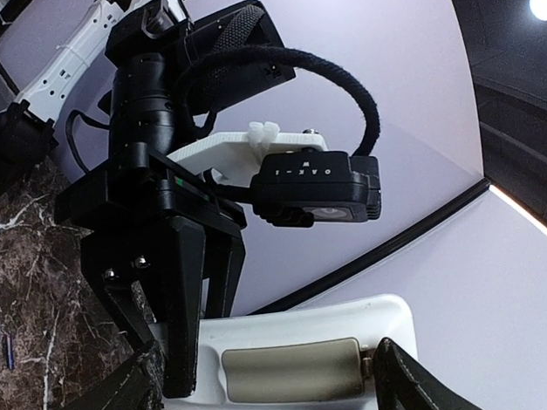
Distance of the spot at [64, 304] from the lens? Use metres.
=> About 0.36 m.
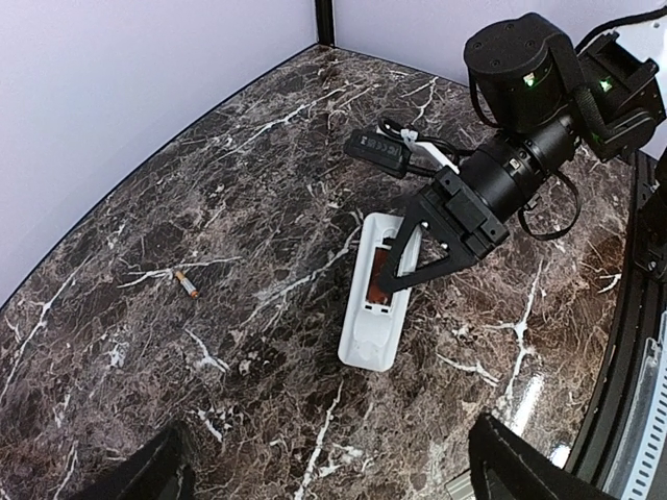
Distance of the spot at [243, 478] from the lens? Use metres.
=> About 0.28 m.
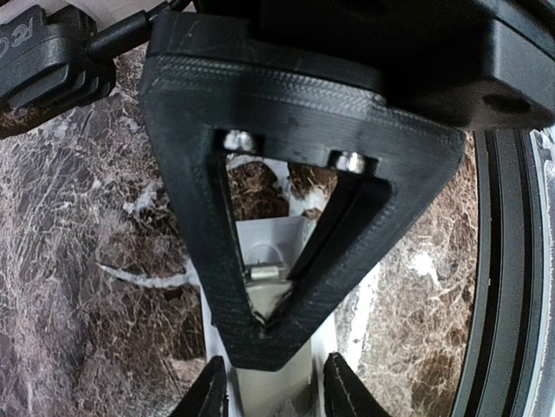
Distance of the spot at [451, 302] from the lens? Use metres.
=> About 0.12 m.
